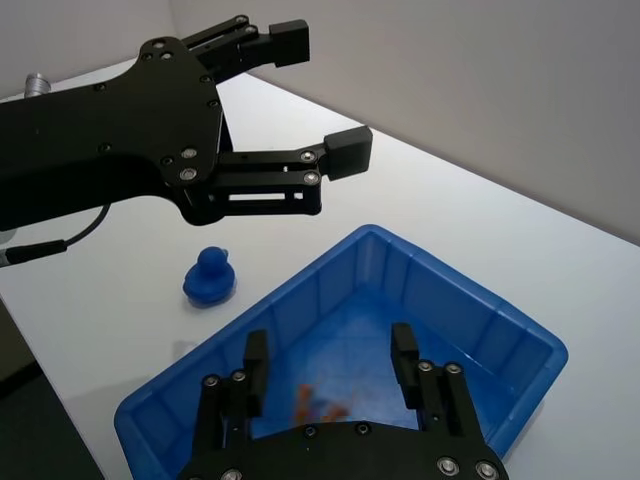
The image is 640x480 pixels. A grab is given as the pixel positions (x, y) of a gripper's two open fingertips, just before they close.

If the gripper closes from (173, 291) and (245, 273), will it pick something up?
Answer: Yes

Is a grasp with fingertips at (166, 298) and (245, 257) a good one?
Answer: Yes

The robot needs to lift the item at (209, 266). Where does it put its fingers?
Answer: [[173, 289], [245, 272]]

